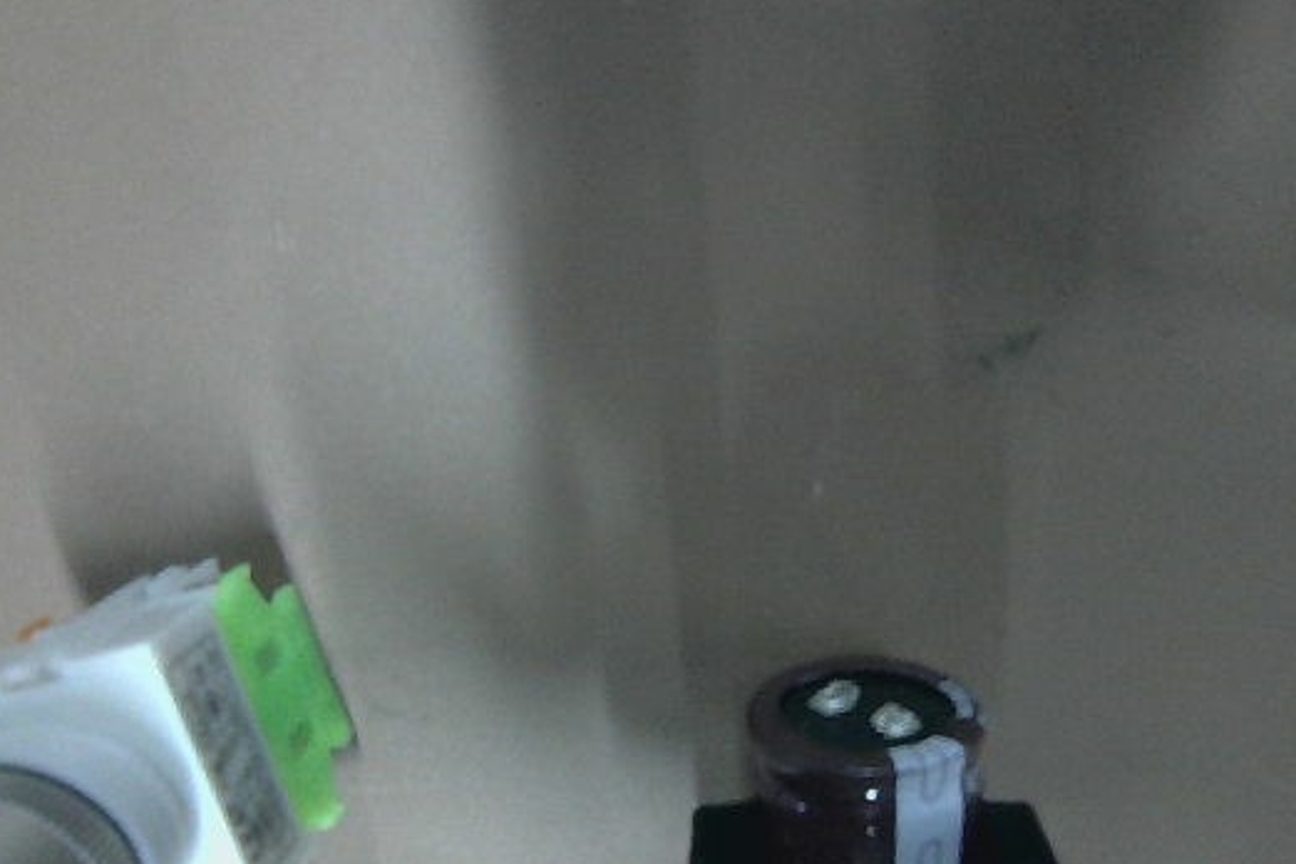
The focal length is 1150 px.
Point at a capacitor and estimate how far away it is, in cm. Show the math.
Location: (867, 743)
Edge pixels: (763, 856), (962, 856)
Size in the image = 962 − 763 = 199 px
Physical size ≈ 2.4 cm
Distance from the camera = focal length × physical size ÷ size in the image = 1150 × 2.4 ÷ 199 = 13.9 cm
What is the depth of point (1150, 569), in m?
0.156
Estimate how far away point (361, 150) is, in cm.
14.2
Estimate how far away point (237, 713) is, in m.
0.135
